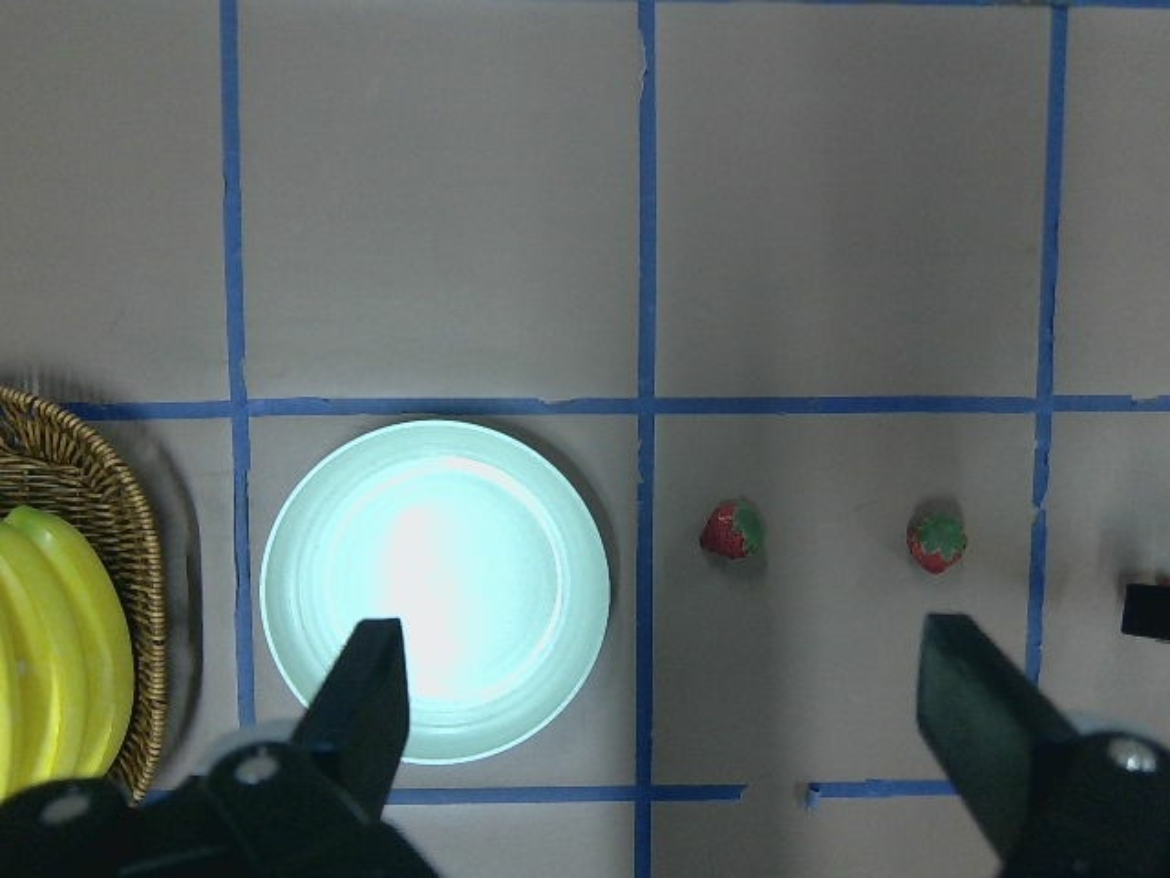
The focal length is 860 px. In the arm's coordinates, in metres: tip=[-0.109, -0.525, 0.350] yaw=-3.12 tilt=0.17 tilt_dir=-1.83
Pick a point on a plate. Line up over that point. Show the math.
Plate: at (441, 525)
Where the gripper would land: (605, 477)
Offset right in the picture ≈ -0.097 m
Offset up in the picture ≈ -0.026 m
Picture right, in the arm's axes = (cos(yaw), sin(yaw)) = (cos(-3.12), sin(-3.12)) = (-1.000, -0.022)
Picture up, in the arm's axes = (-sin(yaw), cos(yaw)) = (0.022, -1.000)
Move = offset right × picture right + offset up × picture up = -0.097 × (-1.000, -0.022) + (-0.026) × (0.022, -1.000) = (0.096, 0.028) m
Target = tip + move = (-0.109, -0.525) + (0.096, 0.028) = (-0.013, -0.497) m
Length of the move = √(0.096² + 0.028²) = 0.100 m
Lined up already (within 0.02 m)? 0.100 ≥ 0.02, so no
